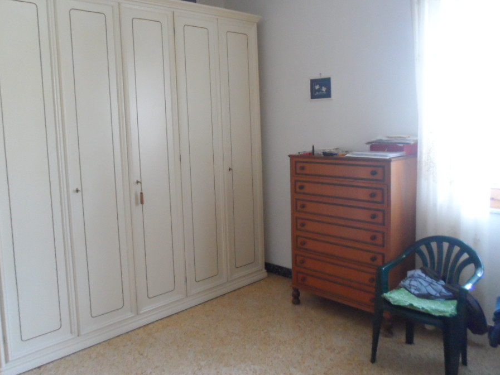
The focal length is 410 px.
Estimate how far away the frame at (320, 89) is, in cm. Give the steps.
Endpoints: (320, 77), (320, 99)
True span ≈ 18.9 cm
Apparent span = 99 - 77 = 22 px
Distance from the camera = focal length × true span / apparent span = 410 × 18.9 / 22 = 352.2 cm
